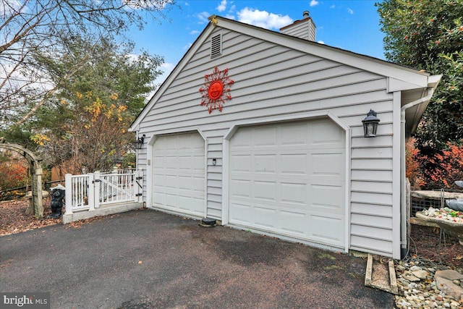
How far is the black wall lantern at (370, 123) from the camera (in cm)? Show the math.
Endpoints: (370, 109), (374, 136)
Real size ≈ 38.2 cm
Size in pixels = √((374 - 370)² + (136 - 109)²) = 27 px
Focal length ≈ 220 px
Distance from the camera = focal length × real size / size in pixels = 220 × 38.2 / 27 = 311.3 cm
